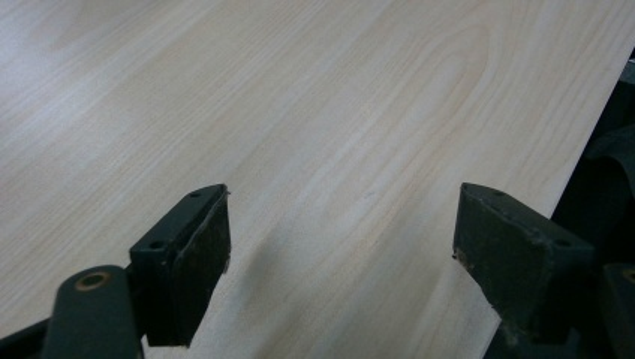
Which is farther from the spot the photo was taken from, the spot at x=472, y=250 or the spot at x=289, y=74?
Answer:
That's the spot at x=289, y=74.
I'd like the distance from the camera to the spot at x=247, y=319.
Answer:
It's about 11 cm away.
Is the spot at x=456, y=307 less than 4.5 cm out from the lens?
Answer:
no
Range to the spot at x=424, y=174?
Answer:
Close to 13 cm.
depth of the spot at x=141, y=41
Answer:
It's 17 cm away.
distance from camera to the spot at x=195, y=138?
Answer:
The spot at x=195, y=138 sits about 14 cm away.
